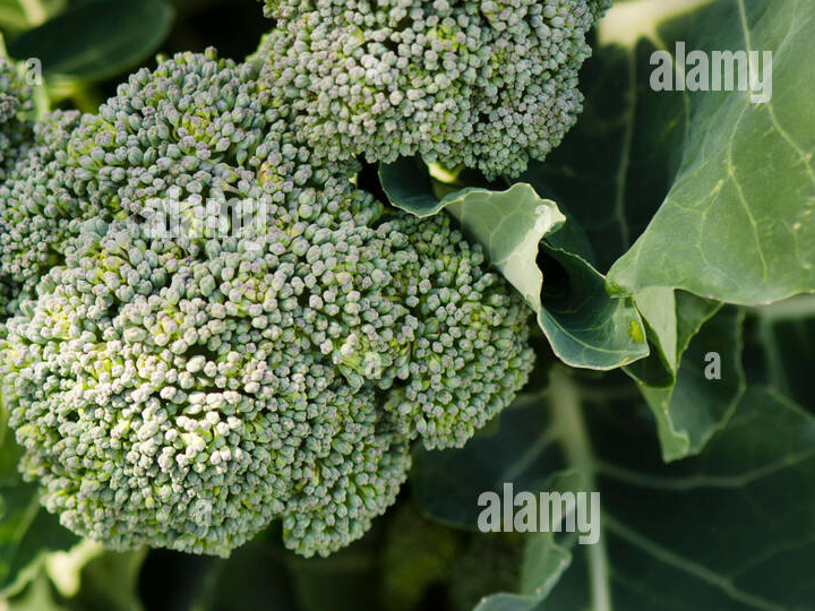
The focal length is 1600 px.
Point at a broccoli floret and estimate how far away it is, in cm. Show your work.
Location: (228, 323)
Edges: (2, 190), (456, 441)
Apparent size = √((456 − 2)² + (441 − 190)²) = 519 px
Physical size ≈ 9.5 cm
Distance = focal length × physical size ÷ apparent size = 1600 × 9.5 ÷ 519 = 29.3 cm
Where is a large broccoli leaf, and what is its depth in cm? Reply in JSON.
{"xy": [657, 554], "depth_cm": 34.5}
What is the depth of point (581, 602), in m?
0.339
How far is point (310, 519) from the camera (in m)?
0.301
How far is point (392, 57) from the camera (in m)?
0.282
